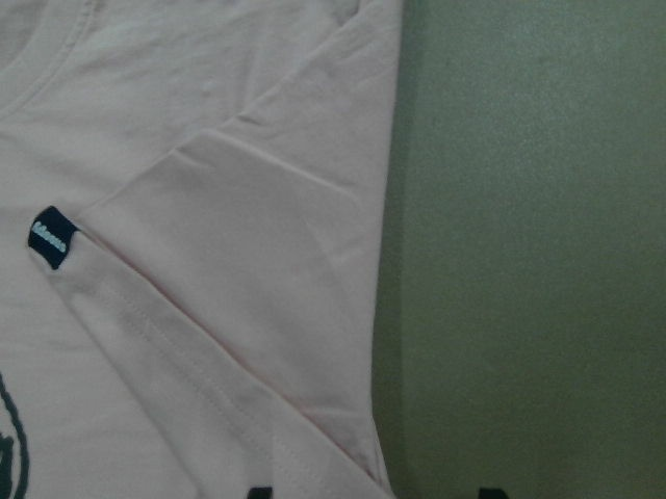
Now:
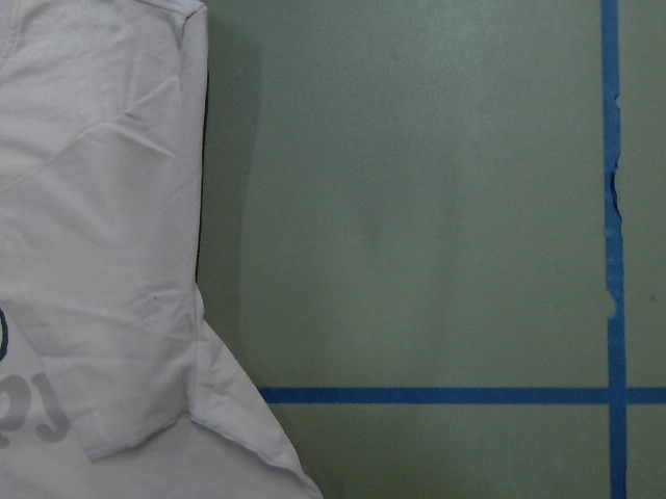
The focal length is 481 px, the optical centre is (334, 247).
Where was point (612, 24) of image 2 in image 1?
out of view
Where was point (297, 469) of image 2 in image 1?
out of view
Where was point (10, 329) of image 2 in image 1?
[40, 458]
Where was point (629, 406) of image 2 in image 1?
out of view
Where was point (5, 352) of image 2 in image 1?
[28, 498]
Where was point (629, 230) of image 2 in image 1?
out of view
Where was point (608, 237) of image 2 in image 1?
out of view
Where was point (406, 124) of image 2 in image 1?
out of view
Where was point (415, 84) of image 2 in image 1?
out of view
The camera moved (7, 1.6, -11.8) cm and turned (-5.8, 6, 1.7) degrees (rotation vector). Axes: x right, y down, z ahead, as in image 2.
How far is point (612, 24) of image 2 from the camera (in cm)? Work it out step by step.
Match in image 1: out of view, so can't triangulate
Depth by eye ≈ 28.7 cm
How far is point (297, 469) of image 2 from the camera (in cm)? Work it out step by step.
Match in image 1: out of view, so can't triangulate
Depth by eye ≈ 28.0 cm
